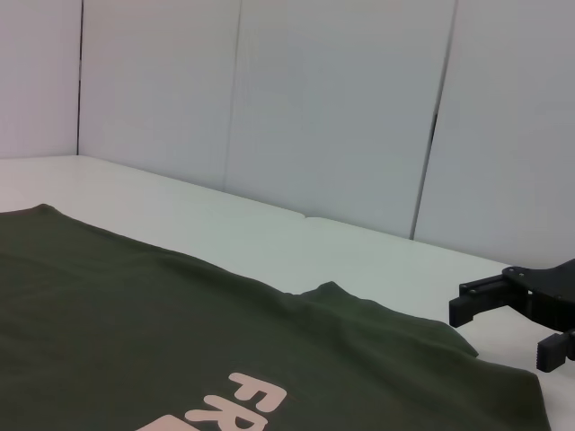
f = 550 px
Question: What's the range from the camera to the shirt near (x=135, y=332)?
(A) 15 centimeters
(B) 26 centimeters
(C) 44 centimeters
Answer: (C) 44 centimeters

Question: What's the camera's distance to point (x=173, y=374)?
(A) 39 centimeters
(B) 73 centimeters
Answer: (A) 39 centimeters

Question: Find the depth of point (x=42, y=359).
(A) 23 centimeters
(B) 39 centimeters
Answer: (B) 39 centimeters

